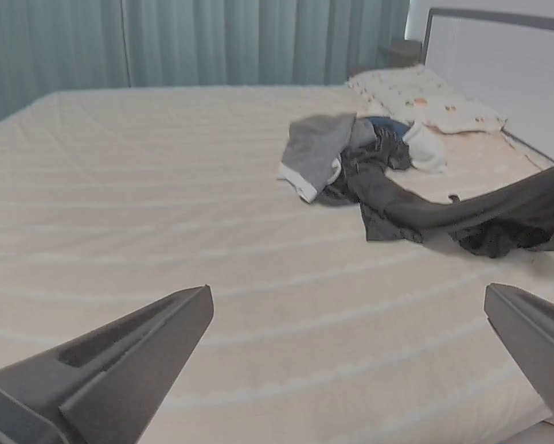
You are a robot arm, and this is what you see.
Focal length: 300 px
proximity winner the spot at (98, 75) vs the spot at (365, 97) ... The spot at (365, 97).
nearer item, the spot at (225, 33) vs the spot at (148, 293) ... The spot at (148, 293).
the spot at (272, 305) distance from viewpoint ... 0.42m.
viewer distance to the spot at (459, 262) ... 0.45m.
range to the spot at (227, 23) ... 1.44m.
the spot at (272, 305) distance from the spot at (225, 33) ... 1.58m.
distance from the spot at (227, 23) to the spot at (459, 262) ... 1.65m.
